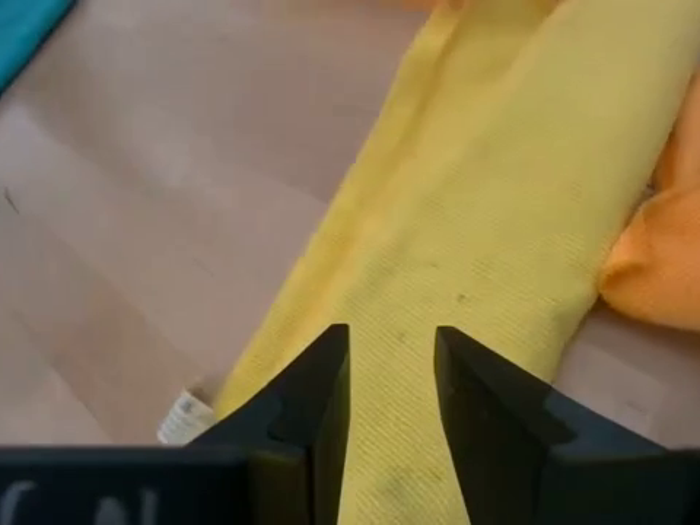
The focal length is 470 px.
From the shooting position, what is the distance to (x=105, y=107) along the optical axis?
35.0cm

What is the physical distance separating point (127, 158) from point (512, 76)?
242 mm

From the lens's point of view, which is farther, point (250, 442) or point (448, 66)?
point (448, 66)

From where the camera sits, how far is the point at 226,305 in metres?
0.231

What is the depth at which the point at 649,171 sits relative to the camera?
0.178 meters

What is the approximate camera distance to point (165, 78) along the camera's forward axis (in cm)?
34.1

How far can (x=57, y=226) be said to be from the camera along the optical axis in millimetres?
304

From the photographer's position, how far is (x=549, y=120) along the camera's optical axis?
187 millimetres

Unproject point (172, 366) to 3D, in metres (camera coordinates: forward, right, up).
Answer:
(0.226, -0.084, -0.049)

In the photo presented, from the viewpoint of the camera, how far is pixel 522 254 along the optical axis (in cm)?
17.2

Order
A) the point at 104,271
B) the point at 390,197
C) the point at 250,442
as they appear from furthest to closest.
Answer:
1. the point at 104,271
2. the point at 390,197
3. the point at 250,442

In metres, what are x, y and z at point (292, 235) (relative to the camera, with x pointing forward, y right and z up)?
(0.238, -0.029, 0.013)

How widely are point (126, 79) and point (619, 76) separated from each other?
333 millimetres

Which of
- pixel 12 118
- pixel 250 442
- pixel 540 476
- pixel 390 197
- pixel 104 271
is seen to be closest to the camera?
pixel 250 442

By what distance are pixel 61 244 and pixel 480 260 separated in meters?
0.255

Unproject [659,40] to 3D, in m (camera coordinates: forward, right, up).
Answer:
(0.184, 0.122, 0.087)

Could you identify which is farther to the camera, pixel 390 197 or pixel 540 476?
pixel 390 197

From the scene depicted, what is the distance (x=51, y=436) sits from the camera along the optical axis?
0.230 metres

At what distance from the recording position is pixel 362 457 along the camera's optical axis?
164mm

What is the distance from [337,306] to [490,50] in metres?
0.152

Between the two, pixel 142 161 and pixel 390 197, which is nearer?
pixel 390 197

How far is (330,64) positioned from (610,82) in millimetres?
163

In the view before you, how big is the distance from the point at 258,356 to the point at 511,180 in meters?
0.128
